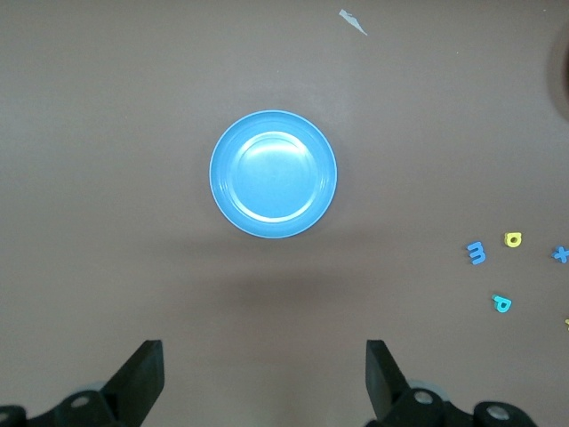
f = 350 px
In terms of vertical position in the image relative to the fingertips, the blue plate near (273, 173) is further up.
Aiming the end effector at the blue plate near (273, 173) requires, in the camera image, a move up.
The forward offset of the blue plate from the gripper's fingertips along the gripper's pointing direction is 40 centimeters.
